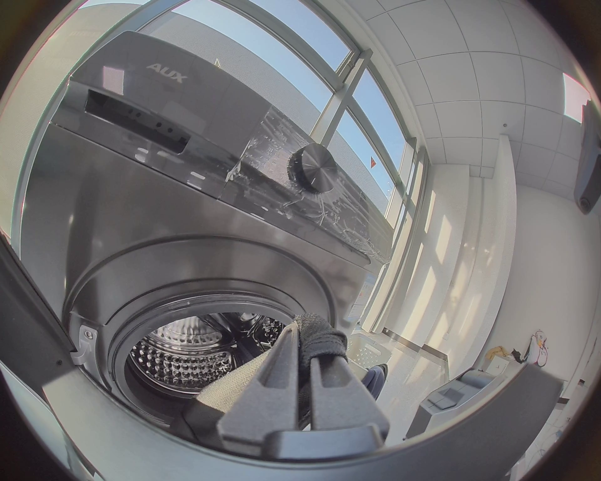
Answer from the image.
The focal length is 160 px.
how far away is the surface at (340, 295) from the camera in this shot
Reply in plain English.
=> Looks like 282 mm.
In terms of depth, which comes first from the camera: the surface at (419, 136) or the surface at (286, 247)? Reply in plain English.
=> Looks like the surface at (286, 247).
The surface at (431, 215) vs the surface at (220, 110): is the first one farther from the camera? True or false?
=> True
